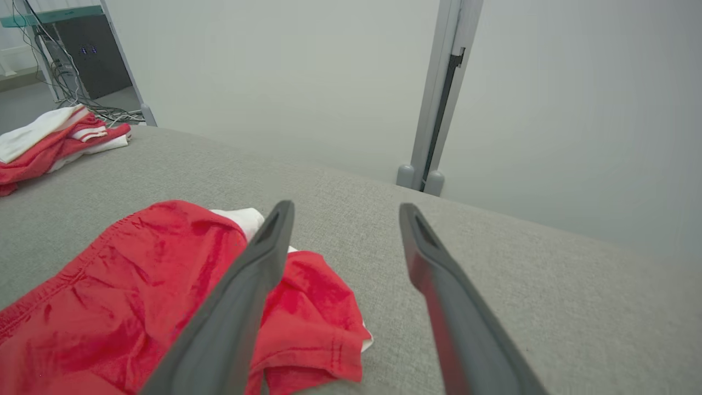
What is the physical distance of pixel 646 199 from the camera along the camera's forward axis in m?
0.473

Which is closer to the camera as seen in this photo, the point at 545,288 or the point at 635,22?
the point at 545,288

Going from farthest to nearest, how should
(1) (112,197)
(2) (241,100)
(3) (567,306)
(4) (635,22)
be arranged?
1. (2) (241,100)
2. (4) (635,22)
3. (1) (112,197)
4. (3) (567,306)

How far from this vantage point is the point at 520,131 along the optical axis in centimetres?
50.7

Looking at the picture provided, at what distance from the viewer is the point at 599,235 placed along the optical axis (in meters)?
0.545

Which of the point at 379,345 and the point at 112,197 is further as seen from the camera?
the point at 112,197

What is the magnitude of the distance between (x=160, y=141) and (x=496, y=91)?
618 millimetres

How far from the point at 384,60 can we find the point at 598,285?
0.493m

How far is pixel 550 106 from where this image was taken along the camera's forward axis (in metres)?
0.464

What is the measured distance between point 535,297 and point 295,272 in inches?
8.24

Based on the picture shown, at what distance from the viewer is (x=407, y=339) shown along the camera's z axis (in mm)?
197

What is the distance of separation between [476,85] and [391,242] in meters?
0.386

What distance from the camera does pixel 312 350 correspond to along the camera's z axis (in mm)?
151

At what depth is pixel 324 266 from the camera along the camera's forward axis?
213 mm

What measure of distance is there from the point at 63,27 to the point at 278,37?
1703 mm

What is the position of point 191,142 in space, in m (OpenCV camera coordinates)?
(-0.287, -0.094, 0.482)

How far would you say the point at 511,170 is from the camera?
0.555m

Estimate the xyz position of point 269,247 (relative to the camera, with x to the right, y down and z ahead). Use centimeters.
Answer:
(-2.4, 1.6, 8.1)

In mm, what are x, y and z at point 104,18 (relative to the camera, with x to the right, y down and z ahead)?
(-1493, -1067, 1545)

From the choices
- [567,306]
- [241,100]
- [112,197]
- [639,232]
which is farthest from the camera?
[241,100]

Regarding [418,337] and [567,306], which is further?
[567,306]

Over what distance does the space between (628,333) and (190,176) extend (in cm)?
49.9

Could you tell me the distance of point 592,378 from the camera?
0.587 ft
